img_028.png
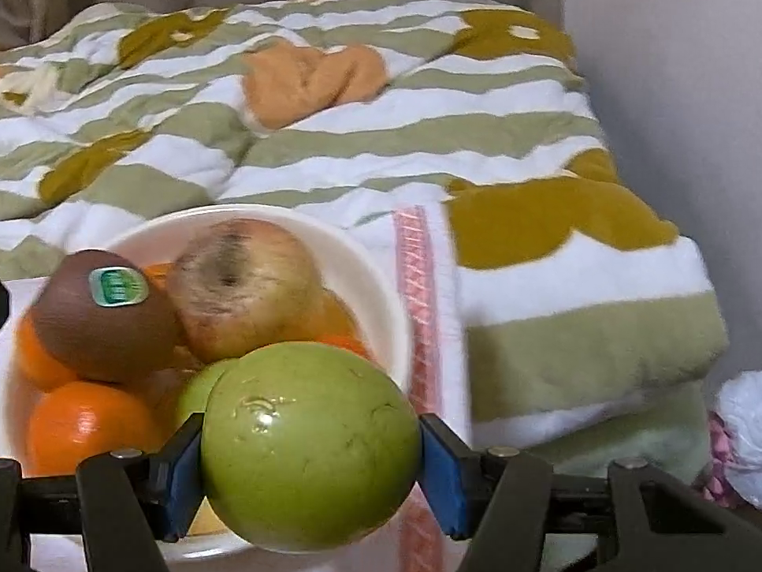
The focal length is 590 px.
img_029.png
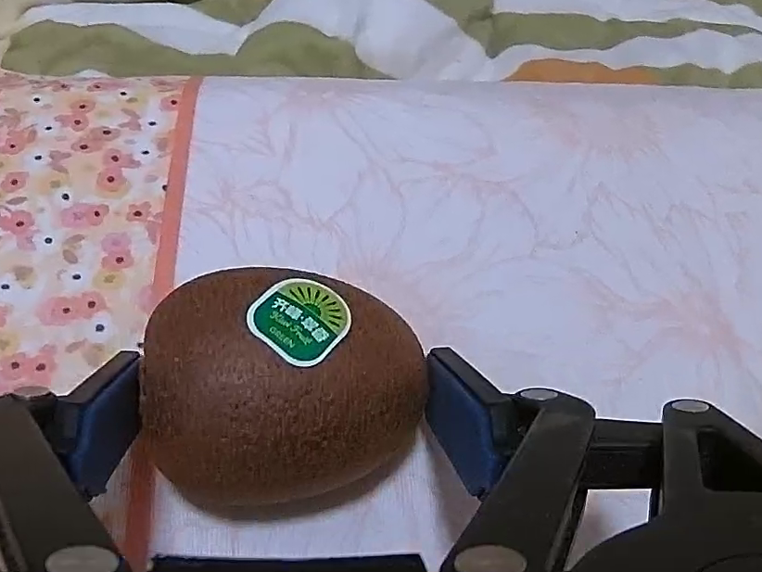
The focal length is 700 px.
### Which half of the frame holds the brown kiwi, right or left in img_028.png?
left

